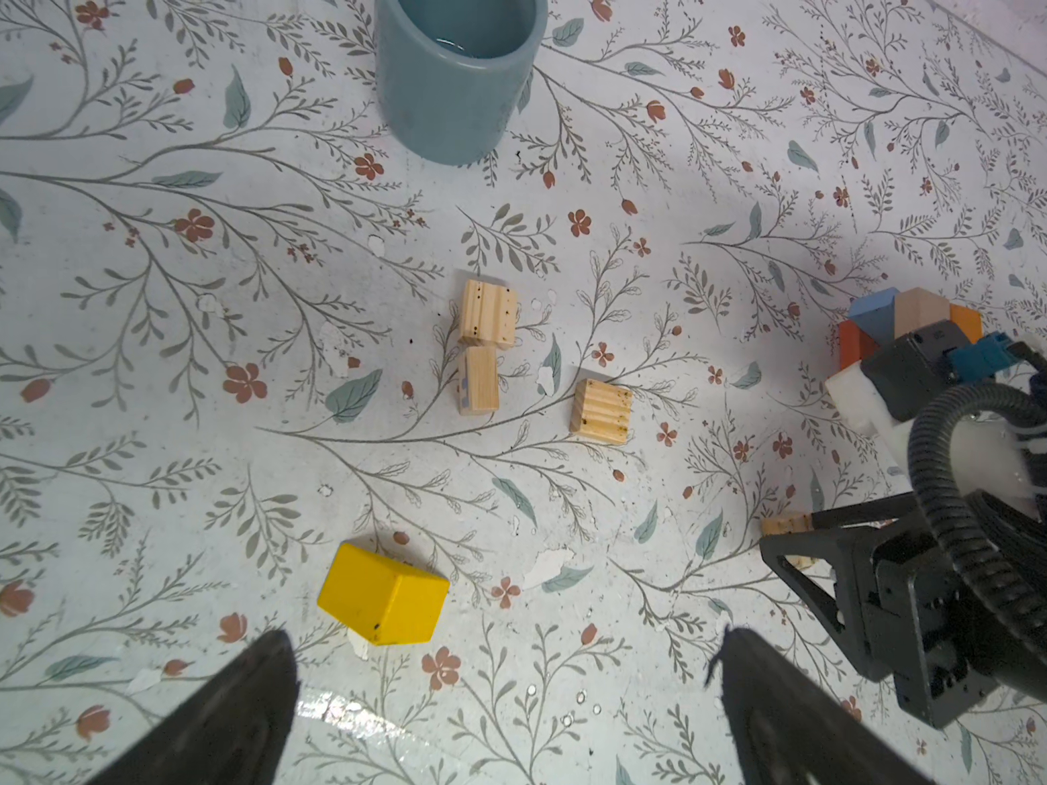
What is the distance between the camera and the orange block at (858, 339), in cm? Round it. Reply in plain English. Around 32 cm.
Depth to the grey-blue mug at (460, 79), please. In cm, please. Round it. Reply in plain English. Approximately 20 cm.
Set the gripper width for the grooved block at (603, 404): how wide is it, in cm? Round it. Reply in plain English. That'd be about 3 cm.
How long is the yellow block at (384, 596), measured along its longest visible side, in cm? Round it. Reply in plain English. About 6 cm.
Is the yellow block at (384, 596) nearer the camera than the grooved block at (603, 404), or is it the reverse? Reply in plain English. Looks like the yellow block.
